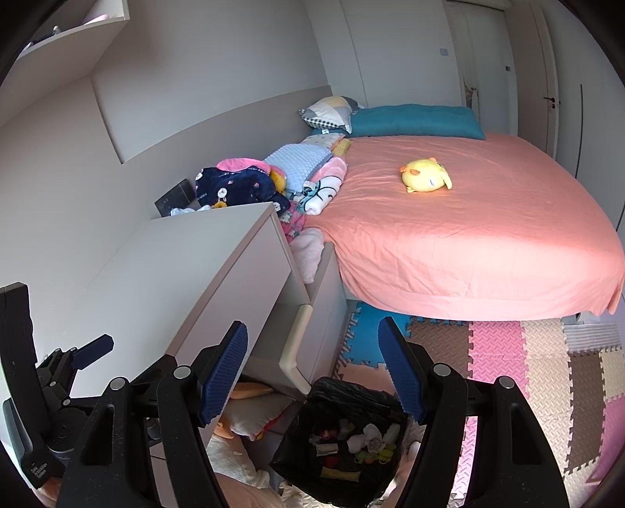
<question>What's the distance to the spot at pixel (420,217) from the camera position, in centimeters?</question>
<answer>Approximately 77.8 centimeters.</answer>
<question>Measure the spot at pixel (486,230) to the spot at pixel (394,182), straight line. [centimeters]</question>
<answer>Approximately 48.2 centimeters.</answer>
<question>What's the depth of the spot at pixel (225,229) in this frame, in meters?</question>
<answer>Approximately 0.434 meters.</answer>
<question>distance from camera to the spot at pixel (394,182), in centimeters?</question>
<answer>Approximately 99.8 centimeters.</answer>
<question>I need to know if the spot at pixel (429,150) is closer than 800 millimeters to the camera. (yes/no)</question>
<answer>No.</answer>
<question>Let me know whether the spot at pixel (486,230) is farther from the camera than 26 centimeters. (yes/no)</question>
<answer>Yes.</answer>
